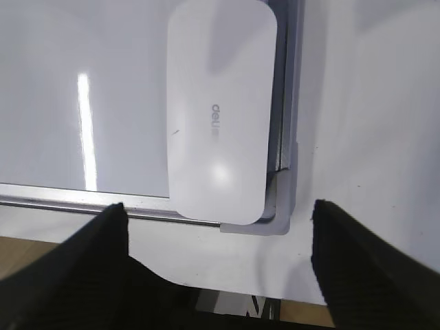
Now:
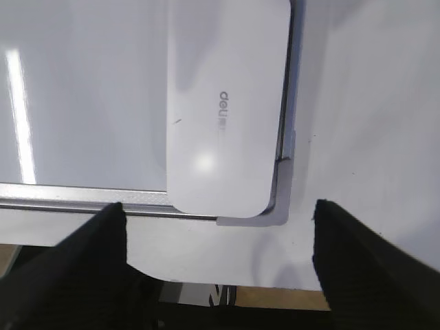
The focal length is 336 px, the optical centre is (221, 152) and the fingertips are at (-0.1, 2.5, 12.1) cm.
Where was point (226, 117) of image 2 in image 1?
[219, 127]
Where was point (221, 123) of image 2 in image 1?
[214, 133]
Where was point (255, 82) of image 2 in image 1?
[243, 94]
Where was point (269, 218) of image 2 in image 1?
[270, 227]
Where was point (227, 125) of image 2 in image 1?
[220, 135]
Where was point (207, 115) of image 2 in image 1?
[201, 126]
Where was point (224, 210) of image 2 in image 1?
[220, 215]
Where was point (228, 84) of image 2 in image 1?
[218, 97]
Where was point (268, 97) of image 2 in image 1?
[256, 108]
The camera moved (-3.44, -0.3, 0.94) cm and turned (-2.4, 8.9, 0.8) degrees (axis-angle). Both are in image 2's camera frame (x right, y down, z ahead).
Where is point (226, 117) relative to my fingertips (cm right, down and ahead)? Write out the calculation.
Match in image 1: (219, 127)
Lens distortion: small
With the camera's turn undone = (219, 127) rotated by (2.4, -8.9, -0.8) degrees = (166, 113)
Disparity in x = 166 − 226 = -60 px
Pixels from centre = 166 − 221 = -55 px
Depth = (focal length × move right − pixels from centre × move ahead) / disparity = (336 × (-3.44) − (-55) × 0.94) / (-60) = (-1155.84 − (-51.7)) / (-60) = -1104.14 / (-60) = 18.4 cm
Right of the camera = (x − centre x) × depth / focal length = (226 − 221) × 18.4 / 336 = 0.3 cm
Down from the camera = (y − centre y) × depth / focal length = (117 − 152) × 18.4 / 336 = -1.9 cm
From the fingertips = (right, down, depth) − fingertips = (0.3, -1.9, 18.4) − (-0.1, 2.5, 12.1) = (0.4, -4.4, 6.3) cm
If I closed now, would that point be between the fingertips? no
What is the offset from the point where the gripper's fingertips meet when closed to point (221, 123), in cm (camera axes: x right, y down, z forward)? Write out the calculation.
Match in image 1: (214, 133)
Lens distortion: small
With the camera's turn undone = (214, 133) rotated by (2.4, -8.9, -0.8) degrees = (161, 119)
Disparity in x = 161 − 221 = -60 px
Pixels from centre = 161 − 221 = -60 px
Depth = (focal length × move right − pixels from centre × move ahead) / disparity = (336 × (-3.44) − (-60) × 0.94) / (-60) = (-1155.84 − (-56.4)) / (-60) = -1099.44 / (-60) = 18.3 cm
Right of the camera = (x − centre x) × depth / focal length = (221 − 221) × 18.3 / 336 = 0.0 cm
Down from the camera = (y − centre y) × depth / focal length = (123 − 152) × 18.3 / 336 = -1.6 cm
From the fingertips = (right, down, depth) − fingertips = (0.0, -1.6, 18.3) − (-0.1, 2.5, 12.1) = (0.1, -4.1, 6.2) cm
If I closed now, would that point be between the fingertips? no
